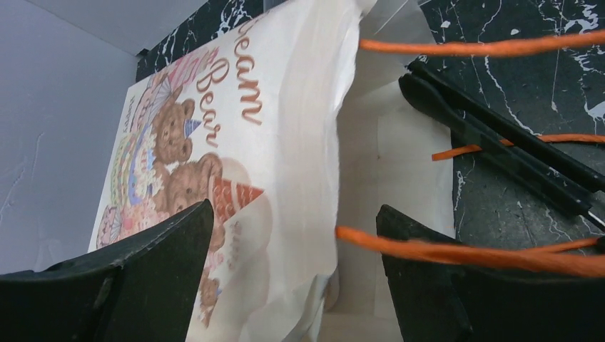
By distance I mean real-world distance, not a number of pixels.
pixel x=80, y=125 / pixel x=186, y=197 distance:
46.1 cm
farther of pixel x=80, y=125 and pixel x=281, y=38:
Pixel x=80, y=125
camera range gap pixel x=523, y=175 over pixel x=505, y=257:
9.9 cm
